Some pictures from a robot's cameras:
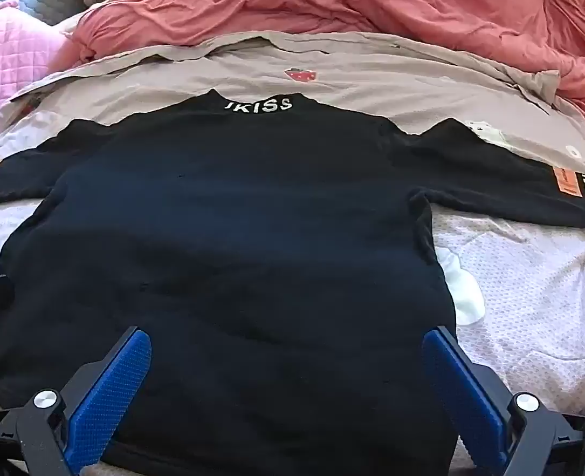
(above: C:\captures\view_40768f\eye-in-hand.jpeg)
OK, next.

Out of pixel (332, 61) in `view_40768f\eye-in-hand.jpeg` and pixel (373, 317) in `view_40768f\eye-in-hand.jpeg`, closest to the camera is pixel (373, 317) in `view_40768f\eye-in-hand.jpeg`.
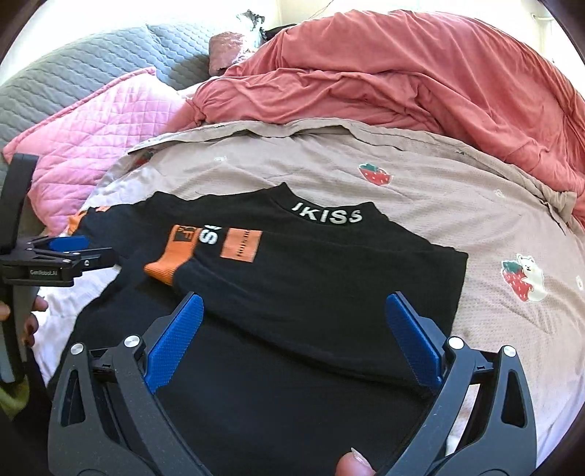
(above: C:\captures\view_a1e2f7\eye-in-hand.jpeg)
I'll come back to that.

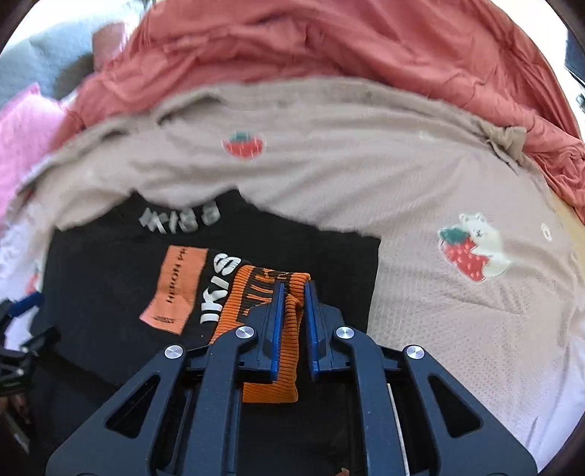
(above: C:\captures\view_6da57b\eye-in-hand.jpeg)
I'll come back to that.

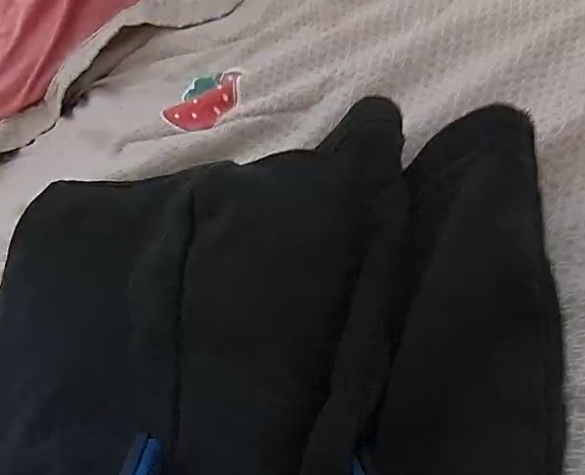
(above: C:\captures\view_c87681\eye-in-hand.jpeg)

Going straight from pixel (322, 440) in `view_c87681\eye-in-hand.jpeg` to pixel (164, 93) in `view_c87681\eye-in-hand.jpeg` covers 30 cm.
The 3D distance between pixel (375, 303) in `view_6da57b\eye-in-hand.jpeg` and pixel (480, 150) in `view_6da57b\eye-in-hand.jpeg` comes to 38 cm.
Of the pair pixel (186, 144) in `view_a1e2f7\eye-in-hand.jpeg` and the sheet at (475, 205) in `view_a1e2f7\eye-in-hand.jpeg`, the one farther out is pixel (186, 144) in `view_a1e2f7\eye-in-hand.jpeg`.
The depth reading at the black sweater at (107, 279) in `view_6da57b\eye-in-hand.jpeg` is 17 cm.
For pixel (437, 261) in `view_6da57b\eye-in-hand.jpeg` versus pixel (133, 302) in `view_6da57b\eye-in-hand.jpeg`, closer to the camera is pixel (133, 302) in `view_6da57b\eye-in-hand.jpeg`.
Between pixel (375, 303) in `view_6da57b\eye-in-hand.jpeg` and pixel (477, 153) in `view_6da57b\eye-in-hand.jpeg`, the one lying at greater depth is pixel (477, 153) in `view_6da57b\eye-in-hand.jpeg`.
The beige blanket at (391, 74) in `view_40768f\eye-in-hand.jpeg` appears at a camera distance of 52 cm.
